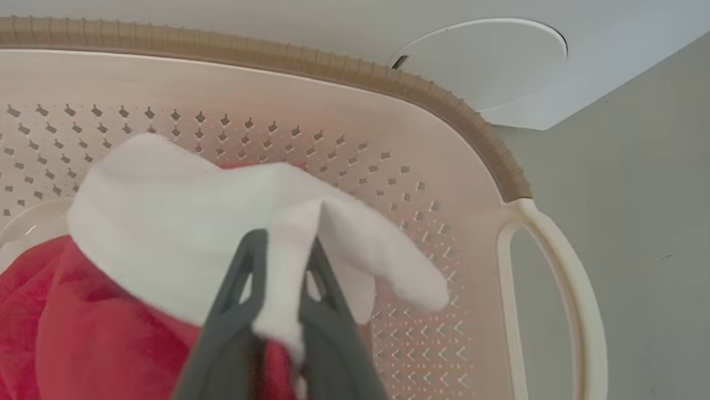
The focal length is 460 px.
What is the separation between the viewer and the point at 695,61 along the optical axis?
549 mm

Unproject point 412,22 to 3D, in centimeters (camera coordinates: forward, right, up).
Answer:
(29.8, 3.6, 11.1)

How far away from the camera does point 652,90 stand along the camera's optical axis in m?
0.508

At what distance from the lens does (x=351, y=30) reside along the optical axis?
0.983 feet

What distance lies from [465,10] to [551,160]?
0.628ft

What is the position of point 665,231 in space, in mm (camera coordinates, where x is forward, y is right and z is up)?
(458, 278, -29)

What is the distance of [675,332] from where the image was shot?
0.428m

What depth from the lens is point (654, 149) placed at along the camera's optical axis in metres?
0.484

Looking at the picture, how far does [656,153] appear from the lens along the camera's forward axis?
0.483 m

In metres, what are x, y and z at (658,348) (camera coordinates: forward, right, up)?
(0.417, 0.250, -0.124)

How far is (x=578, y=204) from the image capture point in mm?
430

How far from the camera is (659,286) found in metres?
0.436

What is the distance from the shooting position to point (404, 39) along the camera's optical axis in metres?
0.314
